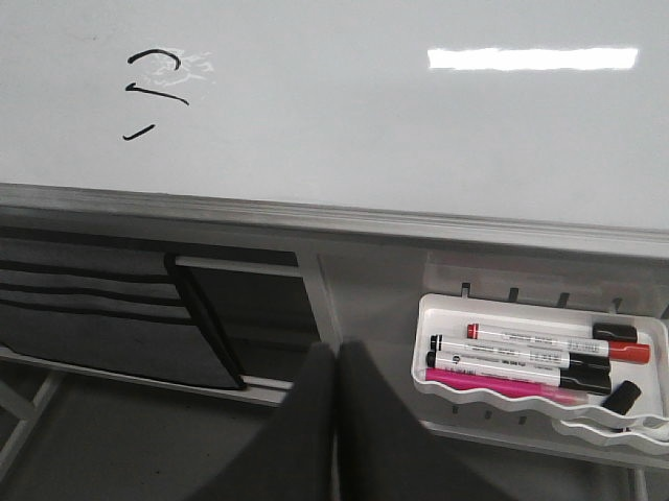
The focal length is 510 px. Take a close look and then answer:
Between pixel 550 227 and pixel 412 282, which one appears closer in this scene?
pixel 550 227

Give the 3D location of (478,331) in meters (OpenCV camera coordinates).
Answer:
(0.123, 0.081, 0.452)

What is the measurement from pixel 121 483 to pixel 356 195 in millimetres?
1050

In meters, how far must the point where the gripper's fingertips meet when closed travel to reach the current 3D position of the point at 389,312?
0.393

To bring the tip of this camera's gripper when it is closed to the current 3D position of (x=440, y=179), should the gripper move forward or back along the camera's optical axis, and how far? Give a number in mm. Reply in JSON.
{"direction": "forward", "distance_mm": 221}

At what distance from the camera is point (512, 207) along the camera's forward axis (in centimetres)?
33.2

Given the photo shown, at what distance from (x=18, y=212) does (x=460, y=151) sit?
369mm

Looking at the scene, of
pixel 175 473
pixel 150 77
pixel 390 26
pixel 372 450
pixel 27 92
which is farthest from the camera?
pixel 175 473

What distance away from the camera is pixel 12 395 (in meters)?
1.100

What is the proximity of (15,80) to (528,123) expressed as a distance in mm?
381

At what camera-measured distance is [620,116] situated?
303mm

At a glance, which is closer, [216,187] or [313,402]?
[313,402]

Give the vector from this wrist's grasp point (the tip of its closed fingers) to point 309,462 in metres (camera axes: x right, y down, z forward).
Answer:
(-0.005, -0.002, -0.048)

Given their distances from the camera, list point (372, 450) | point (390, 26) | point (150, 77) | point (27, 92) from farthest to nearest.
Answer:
point (27, 92)
point (150, 77)
point (390, 26)
point (372, 450)

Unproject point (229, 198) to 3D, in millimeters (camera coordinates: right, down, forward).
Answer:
(-82, -31, 382)

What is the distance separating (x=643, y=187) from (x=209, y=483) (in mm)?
322

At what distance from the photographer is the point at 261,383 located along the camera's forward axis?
0.708 meters

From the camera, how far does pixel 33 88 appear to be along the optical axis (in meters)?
0.398

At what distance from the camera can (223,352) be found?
64.2 centimetres

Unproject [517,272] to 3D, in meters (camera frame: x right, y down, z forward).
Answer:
(0.146, 0.027, 0.419)

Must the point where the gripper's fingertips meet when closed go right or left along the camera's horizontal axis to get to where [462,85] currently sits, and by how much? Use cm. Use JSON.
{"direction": "right", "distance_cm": 7.6}

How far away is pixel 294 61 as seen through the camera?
0.341 metres

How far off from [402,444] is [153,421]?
1.265 m

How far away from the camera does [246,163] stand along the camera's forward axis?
371 millimetres

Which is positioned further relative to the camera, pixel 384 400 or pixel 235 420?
pixel 235 420

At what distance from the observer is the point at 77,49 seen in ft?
1.245

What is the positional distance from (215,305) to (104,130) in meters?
0.247
